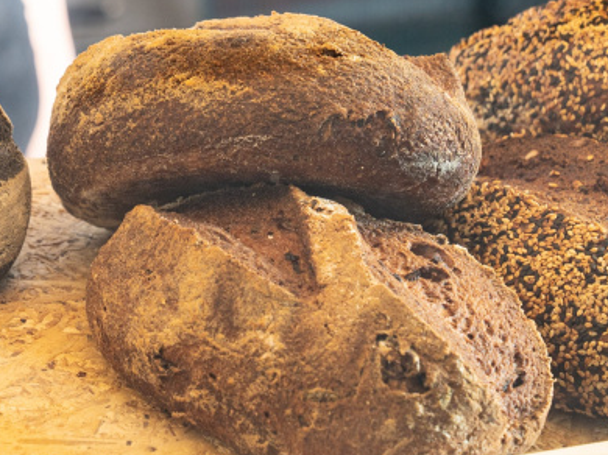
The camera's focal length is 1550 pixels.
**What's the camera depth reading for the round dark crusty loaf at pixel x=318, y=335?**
74.1 cm

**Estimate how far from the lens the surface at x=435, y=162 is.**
82.4 cm

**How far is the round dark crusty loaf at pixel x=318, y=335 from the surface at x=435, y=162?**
13.9 cm

